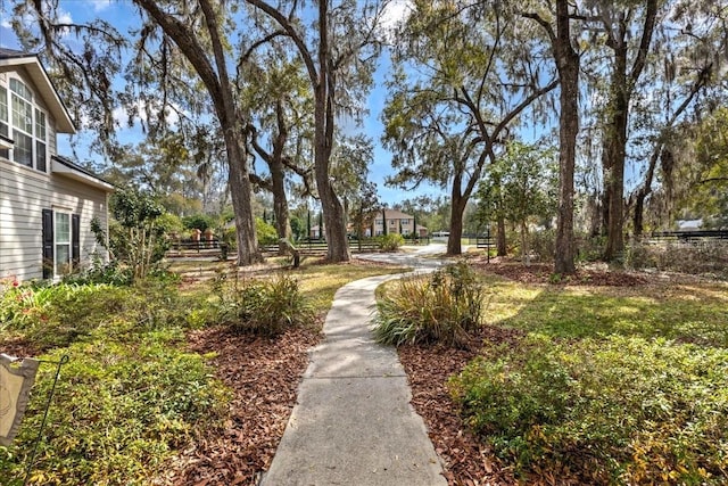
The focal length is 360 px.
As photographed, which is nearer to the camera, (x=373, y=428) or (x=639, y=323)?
(x=373, y=428)

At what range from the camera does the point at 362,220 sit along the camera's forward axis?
27.7 meters

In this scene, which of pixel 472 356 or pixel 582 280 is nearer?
pixel 472 356

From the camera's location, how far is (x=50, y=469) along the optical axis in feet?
5.88

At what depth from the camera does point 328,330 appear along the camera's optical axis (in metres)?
4.63

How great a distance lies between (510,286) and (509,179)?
416cm

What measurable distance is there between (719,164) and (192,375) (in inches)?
892

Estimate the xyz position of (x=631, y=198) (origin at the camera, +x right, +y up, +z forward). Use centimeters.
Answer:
(1208, 200, 1616)

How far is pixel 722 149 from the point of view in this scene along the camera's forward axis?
47.3ft

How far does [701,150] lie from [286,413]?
19.4m

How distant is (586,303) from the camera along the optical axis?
591 cm

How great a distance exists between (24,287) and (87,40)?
9.04m

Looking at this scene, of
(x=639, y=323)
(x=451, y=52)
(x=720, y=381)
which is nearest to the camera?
(x=720, y=381)

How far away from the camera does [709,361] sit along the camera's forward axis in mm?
2441

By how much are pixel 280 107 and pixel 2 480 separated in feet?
51.0

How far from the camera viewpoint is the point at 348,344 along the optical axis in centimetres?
409

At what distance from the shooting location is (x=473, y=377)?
9.09 ft

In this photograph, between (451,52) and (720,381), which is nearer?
(720,381)

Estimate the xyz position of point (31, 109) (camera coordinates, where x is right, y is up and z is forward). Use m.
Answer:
(-7.25, 2.90, 7.80)

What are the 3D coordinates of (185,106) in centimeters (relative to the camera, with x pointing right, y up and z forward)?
(-698, 535, 1405)

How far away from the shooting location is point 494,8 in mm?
8359

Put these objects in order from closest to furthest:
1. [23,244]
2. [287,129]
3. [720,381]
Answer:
[720,381] → [23,244] → [287,129]

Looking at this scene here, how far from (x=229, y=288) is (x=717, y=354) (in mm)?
5868
